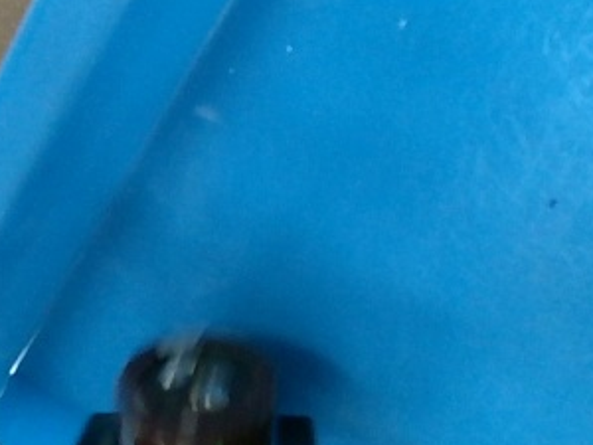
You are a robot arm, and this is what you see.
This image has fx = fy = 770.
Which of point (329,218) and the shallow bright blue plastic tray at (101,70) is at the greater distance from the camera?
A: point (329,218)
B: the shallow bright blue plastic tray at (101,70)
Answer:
A
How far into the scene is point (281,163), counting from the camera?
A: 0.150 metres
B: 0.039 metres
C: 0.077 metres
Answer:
A
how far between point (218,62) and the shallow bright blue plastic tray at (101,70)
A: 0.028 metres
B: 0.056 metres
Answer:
A
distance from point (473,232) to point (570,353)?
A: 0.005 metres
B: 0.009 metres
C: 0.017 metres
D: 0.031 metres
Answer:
D
